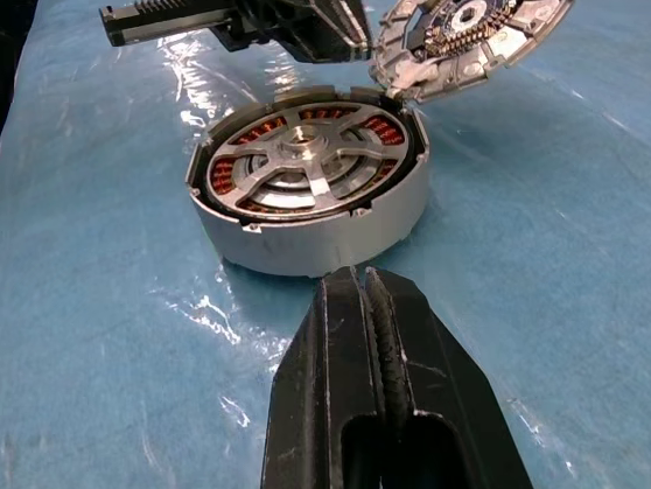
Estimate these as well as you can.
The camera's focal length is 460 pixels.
- spatial distance the spoked rotor @ (x=302, y=163) to the motor housing @ (x=324, y=228) (centimeters): 3
- camera range gap the spoked rotor @ (x=302, y=163) over pixel (x=421, y=367) (centimeters): 10
- 3D distance between pixel (x=621, y=222) and pixel (x=226, y=270) (centimeters): 14
